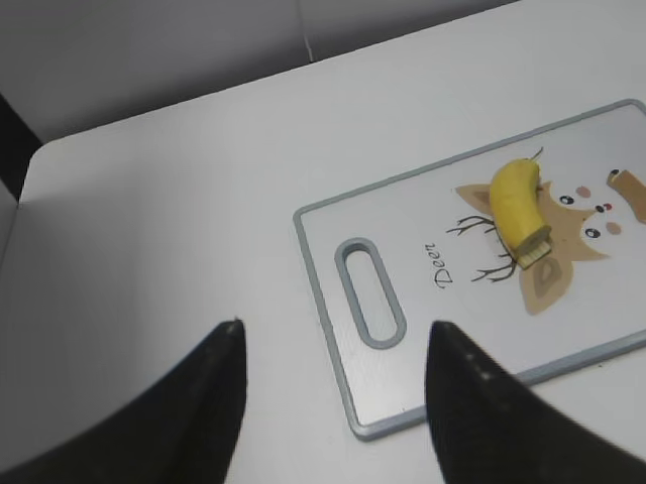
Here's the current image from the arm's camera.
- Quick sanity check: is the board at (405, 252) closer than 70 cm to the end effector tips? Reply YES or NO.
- YES
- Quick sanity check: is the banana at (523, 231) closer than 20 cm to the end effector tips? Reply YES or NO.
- NO
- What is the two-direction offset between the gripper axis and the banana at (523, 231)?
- right: 15.3 cm and down: 6.9 cm
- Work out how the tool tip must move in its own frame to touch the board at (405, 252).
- right: 6.6 cm, down: 10.1 cm and forward: 30.0 cm
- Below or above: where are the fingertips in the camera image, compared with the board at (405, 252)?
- below
